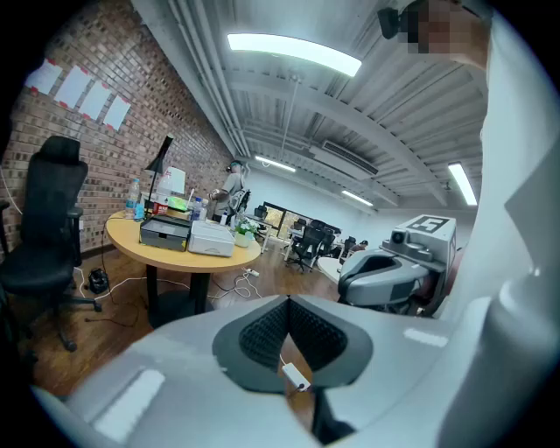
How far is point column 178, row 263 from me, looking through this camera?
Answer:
36.9 cm
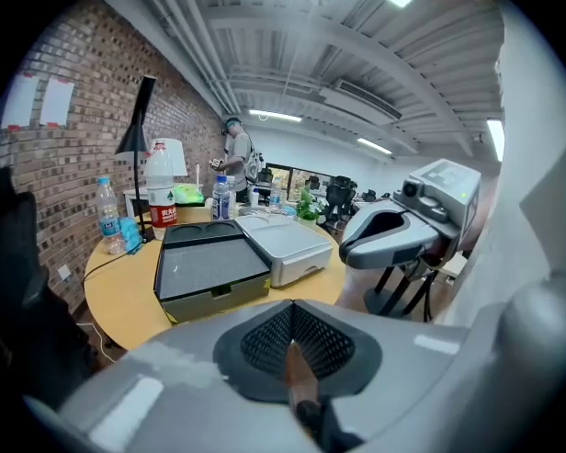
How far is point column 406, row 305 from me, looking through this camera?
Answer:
106.7 cm
